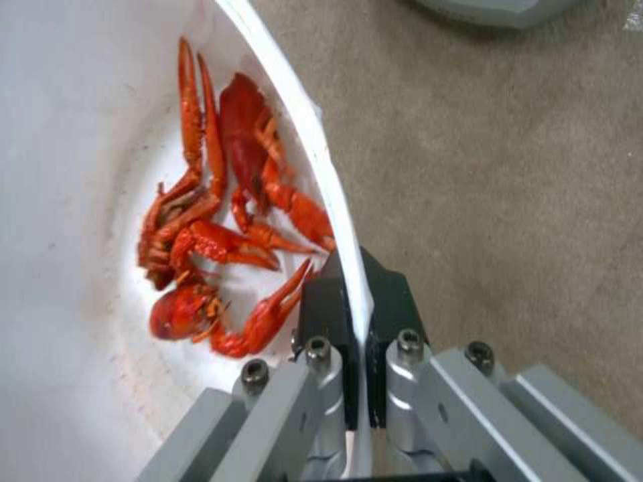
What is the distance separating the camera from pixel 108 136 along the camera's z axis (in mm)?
193

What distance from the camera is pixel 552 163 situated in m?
0.60

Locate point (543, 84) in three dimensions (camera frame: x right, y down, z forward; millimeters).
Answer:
(406, -215, 593)

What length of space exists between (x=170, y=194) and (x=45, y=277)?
85 millimetres

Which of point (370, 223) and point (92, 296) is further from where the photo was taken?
point (370, 223)

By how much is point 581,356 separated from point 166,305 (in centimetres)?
74.7

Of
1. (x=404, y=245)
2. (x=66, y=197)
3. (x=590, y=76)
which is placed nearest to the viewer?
(x=66, y=197)

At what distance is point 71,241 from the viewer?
202 millimetres

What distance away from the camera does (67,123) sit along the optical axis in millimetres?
180

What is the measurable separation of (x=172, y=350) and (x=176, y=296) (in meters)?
0.03

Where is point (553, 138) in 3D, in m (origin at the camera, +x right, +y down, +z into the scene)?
(0.426, -0.141, 0.596)

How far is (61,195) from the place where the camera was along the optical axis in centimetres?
19.3

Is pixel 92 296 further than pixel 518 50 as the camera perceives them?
No

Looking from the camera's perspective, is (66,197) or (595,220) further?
(595,220)

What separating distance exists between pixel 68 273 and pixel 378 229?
0.64 meters

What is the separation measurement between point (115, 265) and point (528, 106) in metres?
0.69

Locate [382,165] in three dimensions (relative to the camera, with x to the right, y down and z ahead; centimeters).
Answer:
(13.8, -13.1, 75.0)

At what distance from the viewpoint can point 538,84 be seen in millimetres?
597

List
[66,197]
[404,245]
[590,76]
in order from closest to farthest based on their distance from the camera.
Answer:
1. [66,197]
2. [590,76]
3. [404,245]

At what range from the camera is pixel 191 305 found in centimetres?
19.0

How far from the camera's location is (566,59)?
57.6cm

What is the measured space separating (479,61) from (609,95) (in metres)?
0.21

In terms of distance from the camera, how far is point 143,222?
7.97 inches
